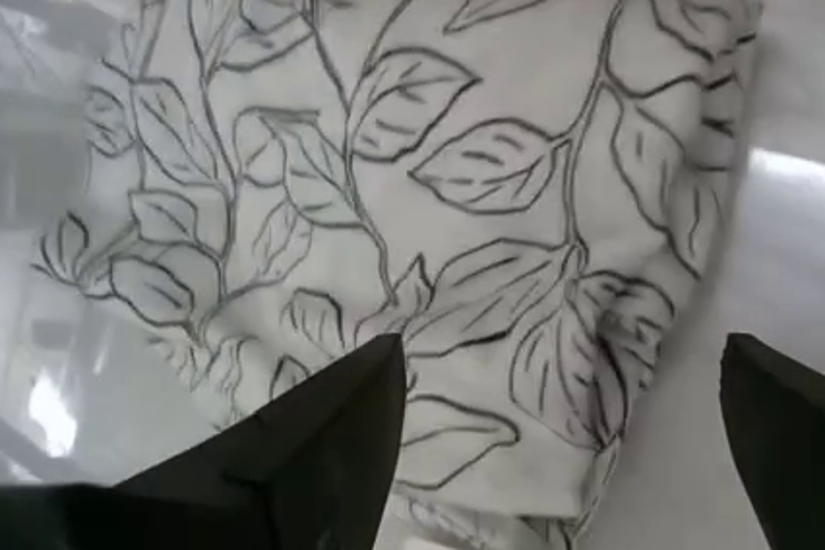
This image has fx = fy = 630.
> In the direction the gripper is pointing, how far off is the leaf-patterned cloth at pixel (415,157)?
7.1 centimetres more.
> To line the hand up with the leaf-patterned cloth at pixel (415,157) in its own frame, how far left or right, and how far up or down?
The gripper should go 3.4 centimetres left and 2.2 centimetres up.
